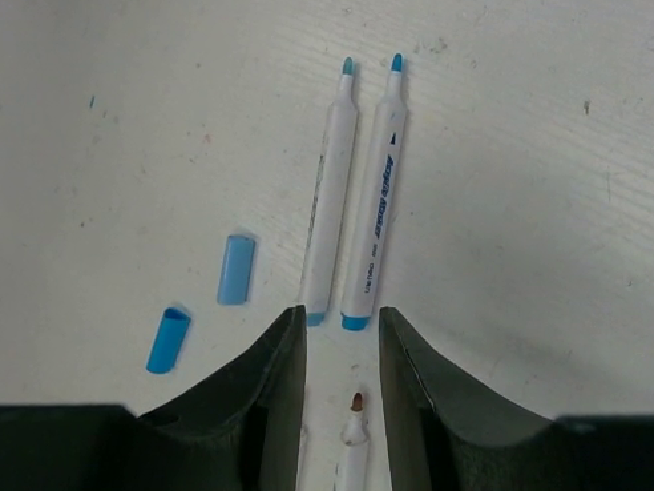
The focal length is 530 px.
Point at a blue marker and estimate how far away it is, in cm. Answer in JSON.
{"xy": [390, 121], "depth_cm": 20.8}
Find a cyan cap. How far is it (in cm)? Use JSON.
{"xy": [173, 325], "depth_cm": 24.7}
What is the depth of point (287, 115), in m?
0.230
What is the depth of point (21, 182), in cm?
28.8
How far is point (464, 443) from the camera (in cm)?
5.8
